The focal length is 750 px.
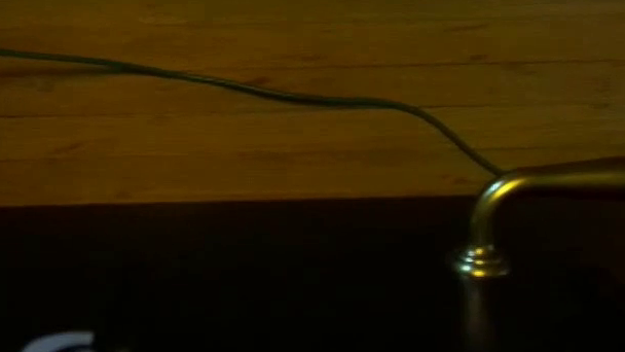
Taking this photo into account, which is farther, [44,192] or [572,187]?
[44,192]

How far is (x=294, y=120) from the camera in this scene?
1140 mm

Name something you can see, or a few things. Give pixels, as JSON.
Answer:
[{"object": "cable", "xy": [204, 79]}]

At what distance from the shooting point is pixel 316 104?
44.82 inches

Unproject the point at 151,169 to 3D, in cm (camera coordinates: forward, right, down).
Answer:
(112.2, -24.4, -1.0)

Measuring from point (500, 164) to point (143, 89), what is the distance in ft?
1.817

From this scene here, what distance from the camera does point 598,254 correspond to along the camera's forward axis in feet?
0.841

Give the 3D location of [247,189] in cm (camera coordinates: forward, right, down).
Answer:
(115.2, -10.1, 2.2)

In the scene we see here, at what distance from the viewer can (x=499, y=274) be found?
0.775 feet

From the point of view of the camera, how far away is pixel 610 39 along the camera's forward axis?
1.190m

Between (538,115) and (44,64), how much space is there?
0.740 metres

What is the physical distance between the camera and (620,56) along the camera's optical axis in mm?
1198

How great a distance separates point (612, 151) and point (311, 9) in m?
0.513

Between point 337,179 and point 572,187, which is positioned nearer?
point 572,187

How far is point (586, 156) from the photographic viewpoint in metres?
1.225

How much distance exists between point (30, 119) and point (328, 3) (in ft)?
1.537

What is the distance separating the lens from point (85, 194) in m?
1.114
